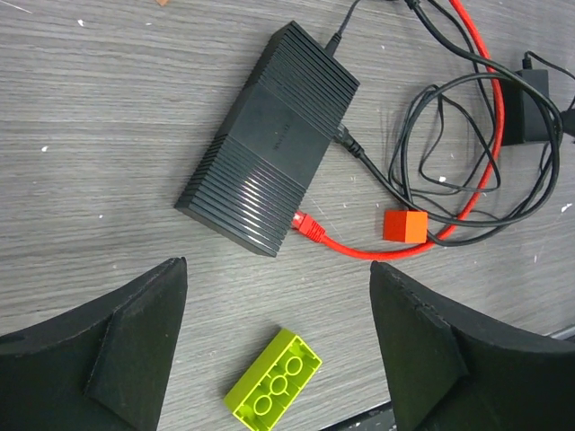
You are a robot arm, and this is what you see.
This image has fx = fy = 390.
Give me the depth of the surface at (x=299, y=211). Answer: The surface at (x=299, y=211) lies at roughly 0.268 m from the camera.
Not the pixel distance, the real one: how far is the surface at (x=245, y=333) from the surface at (x=199, y=68)? Answer: Measured in 3D, the distance from the surface at (x=245, y=333) to the surface at (x=199, y=68) is 0.177 m.
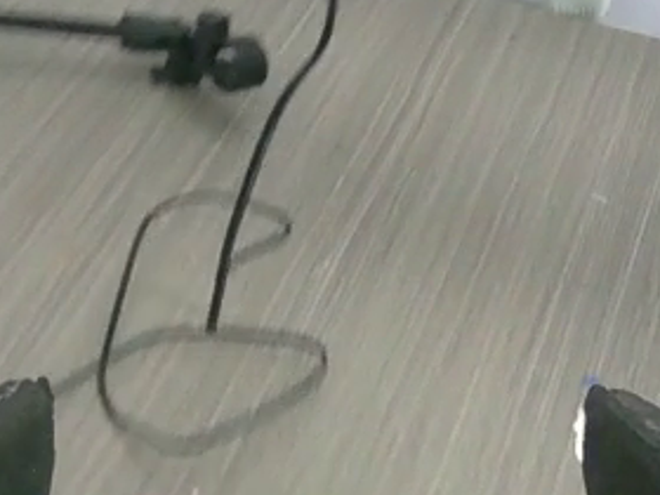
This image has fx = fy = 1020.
Give me the depth of the surface at (x=463, y=387). Answer: The surface at (x=463, y=387) lies at roughly 0.449 m from the camera.
Not the pixel distance, the real one: how far is the surface at (x=83, y=3) from the surface at (x=491, y=340)? Answer: Measured in 3D, the distance from the surface at (x=83, y=3) to the surface at (x=491, y=340) is 0.341 m.
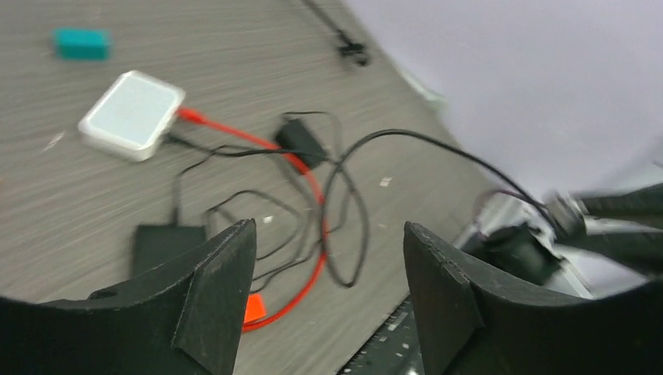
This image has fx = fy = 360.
Give me the depth of the surface at (x=364, y=360). Answer: The surface at (x=364, y=360) lies at roughly 0.423 m from the camera.
Not the pixel distance, the real one: how far is the surface at (x=210, y=62) from the surface at (x=136, y=304)? Answer: Measured in 3D, the distance from the surface at (x=210, y=62) to the surface at (x=136, y=304) is 0.536 m.
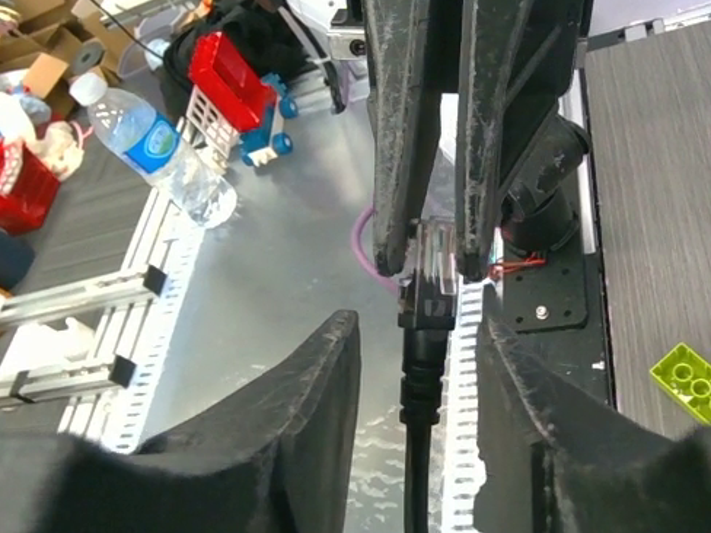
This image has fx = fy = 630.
Give me the depth of the surface at (x=551, y=219). Answer: The surface at (x=551, y=219) lies at roughly 0.500 m from the camera.
Not the pixel distance, the real one: how far is the surface at (x=126, y=369) from the surface at (x=59, y=77)? Answer: Measured in 3D, the distance from the surface at (x=126, y=369) to the surface at (x=59, y=77) is 3.013 m.
